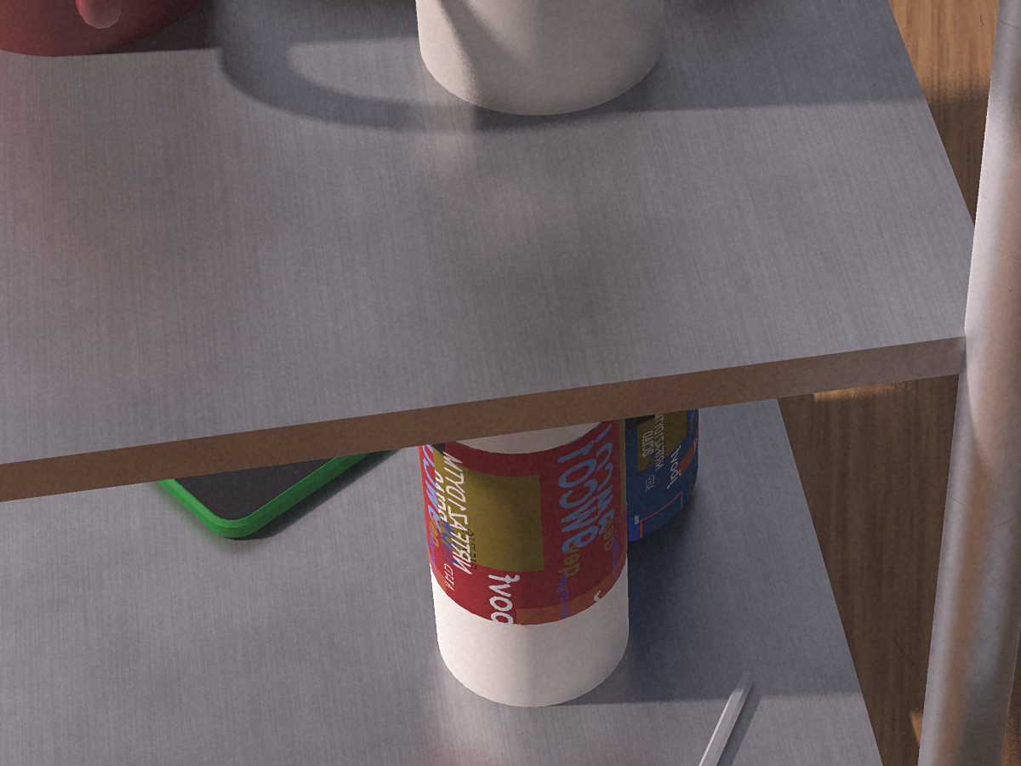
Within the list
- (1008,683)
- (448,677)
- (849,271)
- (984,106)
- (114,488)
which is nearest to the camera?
(849,271)

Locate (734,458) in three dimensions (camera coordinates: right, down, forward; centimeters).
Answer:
(7.4, 2.5, 90.3)

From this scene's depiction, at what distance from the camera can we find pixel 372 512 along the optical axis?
0.893m

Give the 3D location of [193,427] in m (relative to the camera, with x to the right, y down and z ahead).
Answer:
(-0.068, 0.010, 0.582)

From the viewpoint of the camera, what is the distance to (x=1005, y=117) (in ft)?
1.771

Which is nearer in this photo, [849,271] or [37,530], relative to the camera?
[849,271]

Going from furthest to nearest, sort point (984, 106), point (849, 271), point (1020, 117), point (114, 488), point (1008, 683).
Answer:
point (984, 106)
point (114, 488)
point (1008, 683)
point (849, 271)
point (1020, 117)

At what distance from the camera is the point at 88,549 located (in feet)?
2.913

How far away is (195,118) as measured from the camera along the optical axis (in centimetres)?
65.3

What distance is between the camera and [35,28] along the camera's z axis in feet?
2.183

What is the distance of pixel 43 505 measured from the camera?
90.2 centimetres

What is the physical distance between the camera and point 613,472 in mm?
781

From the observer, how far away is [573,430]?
29.63 inches

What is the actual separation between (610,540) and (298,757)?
118 millimetres

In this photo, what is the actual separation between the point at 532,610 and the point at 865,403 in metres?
0.184

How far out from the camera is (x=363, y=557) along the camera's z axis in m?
0.880

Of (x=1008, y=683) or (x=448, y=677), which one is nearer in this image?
(x=1008, y=683)

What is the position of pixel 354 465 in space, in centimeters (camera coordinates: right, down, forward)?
(-5.2, 2.8, 90.8)

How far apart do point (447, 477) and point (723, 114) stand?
17.0cm

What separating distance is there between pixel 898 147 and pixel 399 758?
282 millimetres

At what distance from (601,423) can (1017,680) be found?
17.8cm

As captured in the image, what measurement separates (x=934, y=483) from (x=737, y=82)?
288 millimetres

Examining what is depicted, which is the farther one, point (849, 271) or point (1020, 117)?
point (849, 271)
